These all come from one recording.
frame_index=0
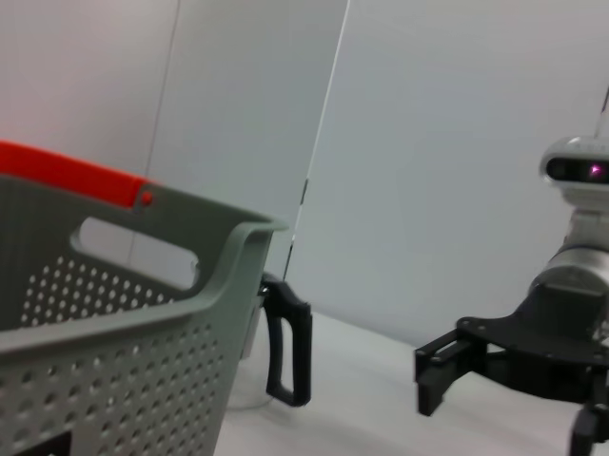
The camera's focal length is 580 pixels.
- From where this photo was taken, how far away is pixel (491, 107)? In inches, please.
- 33.0 in
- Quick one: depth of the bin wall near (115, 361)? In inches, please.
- 8.9 in
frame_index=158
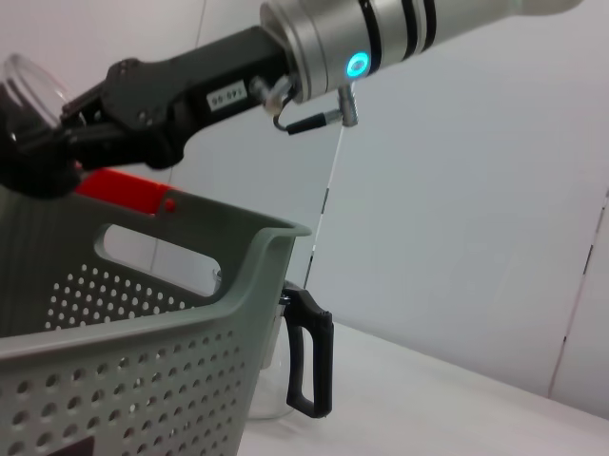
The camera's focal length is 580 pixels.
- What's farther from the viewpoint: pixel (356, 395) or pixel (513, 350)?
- pixel (513, 350)
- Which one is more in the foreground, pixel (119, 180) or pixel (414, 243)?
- pixel (119, 180)
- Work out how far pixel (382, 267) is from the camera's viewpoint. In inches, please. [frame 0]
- 35.7 in
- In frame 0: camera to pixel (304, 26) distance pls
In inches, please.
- 32.3 in
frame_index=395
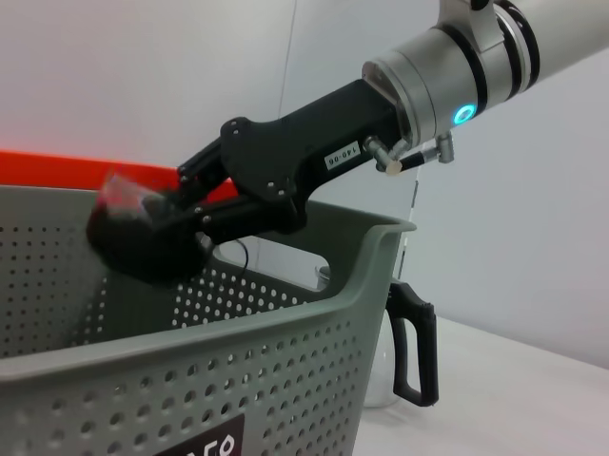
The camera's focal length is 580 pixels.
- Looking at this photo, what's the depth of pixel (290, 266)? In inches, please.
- 27.7 in
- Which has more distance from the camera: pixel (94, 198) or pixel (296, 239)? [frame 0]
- pixel (296, 239)
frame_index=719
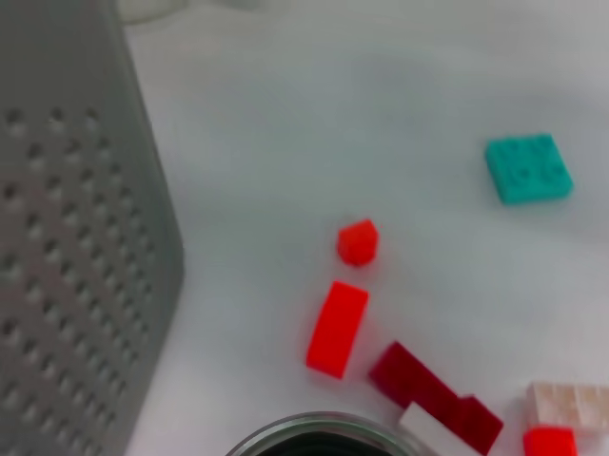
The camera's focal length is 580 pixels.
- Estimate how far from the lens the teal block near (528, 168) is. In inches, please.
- 10.7 in
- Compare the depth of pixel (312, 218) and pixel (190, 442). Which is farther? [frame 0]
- pixel (312, 218)
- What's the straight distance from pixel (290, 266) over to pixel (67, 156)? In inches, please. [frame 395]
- 13.2 in
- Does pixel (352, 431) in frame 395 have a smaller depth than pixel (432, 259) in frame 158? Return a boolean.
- true
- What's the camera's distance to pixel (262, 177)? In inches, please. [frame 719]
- 11.3 in
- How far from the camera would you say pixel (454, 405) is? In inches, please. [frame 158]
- 26.7 in
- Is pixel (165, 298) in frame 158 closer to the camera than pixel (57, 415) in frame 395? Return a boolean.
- false
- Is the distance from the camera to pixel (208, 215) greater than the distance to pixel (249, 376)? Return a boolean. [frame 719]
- true
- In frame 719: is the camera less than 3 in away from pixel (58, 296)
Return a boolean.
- false
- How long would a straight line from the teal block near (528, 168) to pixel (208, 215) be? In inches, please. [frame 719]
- 5.9 in
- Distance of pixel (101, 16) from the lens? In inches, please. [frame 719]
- 5.5 in
